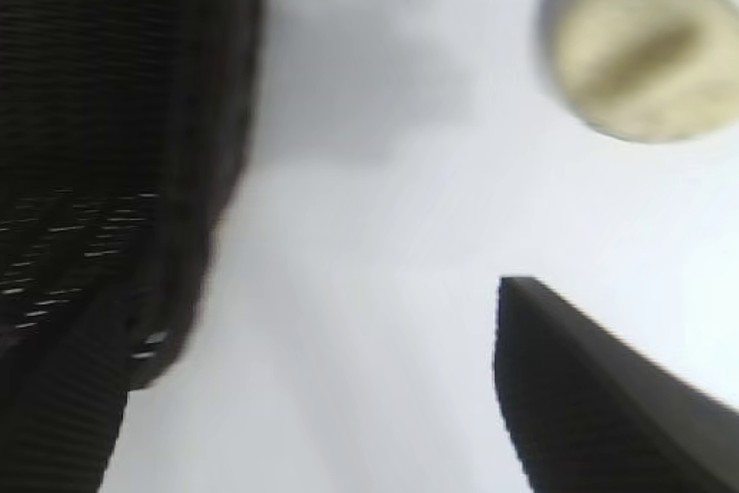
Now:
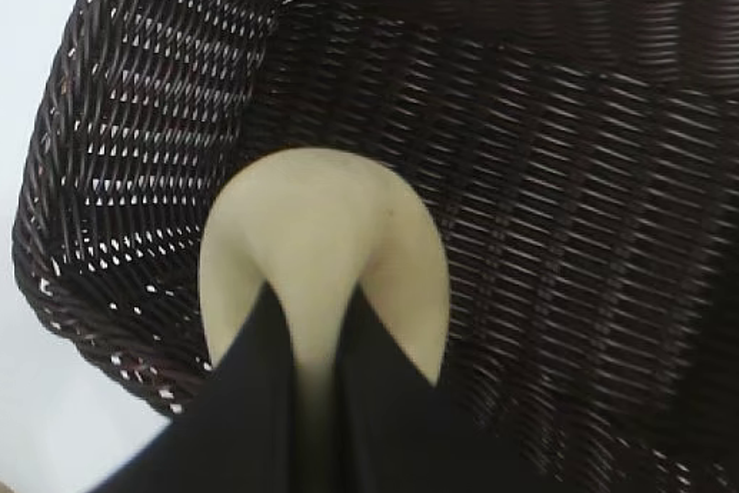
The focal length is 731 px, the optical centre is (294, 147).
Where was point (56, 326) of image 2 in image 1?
out of view
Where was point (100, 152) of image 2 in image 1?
out of view
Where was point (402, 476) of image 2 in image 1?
on the gripper
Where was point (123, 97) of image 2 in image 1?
out of view
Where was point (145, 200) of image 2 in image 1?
out of view
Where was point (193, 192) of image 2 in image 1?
out of view
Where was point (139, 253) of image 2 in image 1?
out of view
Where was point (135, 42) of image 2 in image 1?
out of view
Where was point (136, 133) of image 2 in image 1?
out of view
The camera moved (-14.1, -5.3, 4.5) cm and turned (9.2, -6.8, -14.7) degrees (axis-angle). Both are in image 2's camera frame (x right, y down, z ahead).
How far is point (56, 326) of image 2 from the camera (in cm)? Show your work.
In image 1: out of view, so can't triangulate
Depth: about 27.9 cm
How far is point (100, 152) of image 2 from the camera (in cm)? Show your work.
In image 1: out of view, so can't triangulate
Depth: about 31.6 cm
